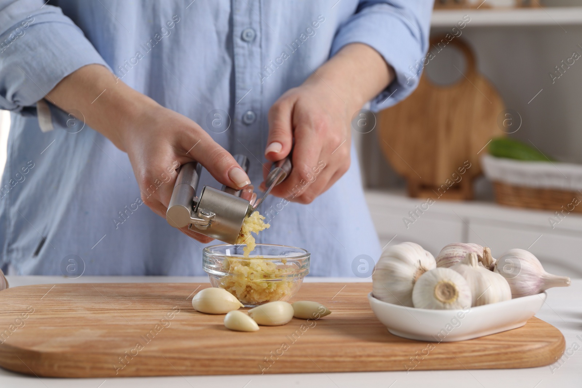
Of the glass bowl and the white ceramic dish, the one in front from the camera's view is the white ceramic dish.
The object referred to as the glass bowl is roughly 10.2 centimetres long.
A ruler laid along the round wooden board with handle @ (442, 131) would read about 31.1 centimetres.
